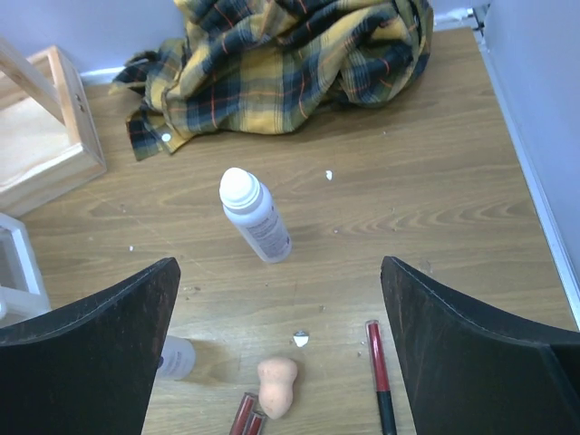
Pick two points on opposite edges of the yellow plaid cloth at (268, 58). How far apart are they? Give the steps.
Real size ≈ 43.6 cm
Edge pixels: (111, 88), (432, 29)
Size in pixels = sqrt((432 - 111)^2 + (88 - 29)^2) = 326 px
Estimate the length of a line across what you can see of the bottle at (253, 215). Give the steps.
Real size ≈ 4.2 cm
Edge pixels: (237, 229), (273, 200)
Size in pixels = sqrt((273 - 237)^2 + (229 - 200)^2) = 46 px
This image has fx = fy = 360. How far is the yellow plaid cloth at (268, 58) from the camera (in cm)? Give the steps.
Distance from the camera = focal length * real size / size in pixels = 360 * 43.6 / 326 = 48.1 cm
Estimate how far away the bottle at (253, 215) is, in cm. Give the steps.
Distance from the camera = focal length * real size / size in pixels = 360 * 4.2 / 46 = 32.9 cm
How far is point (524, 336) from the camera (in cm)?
6.6
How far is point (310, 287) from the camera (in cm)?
39.5
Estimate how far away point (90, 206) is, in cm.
48.5
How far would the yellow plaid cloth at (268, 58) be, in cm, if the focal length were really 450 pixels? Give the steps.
Distance from the camera = focal length * real size / size in pixels = 450 * 43.6 / 326 = 60.2 cm
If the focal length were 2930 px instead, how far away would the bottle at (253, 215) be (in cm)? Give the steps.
Distance from the camera = focal length * real size / size in pixels = 2930 * 4.2 / 46 = 267.5 cm
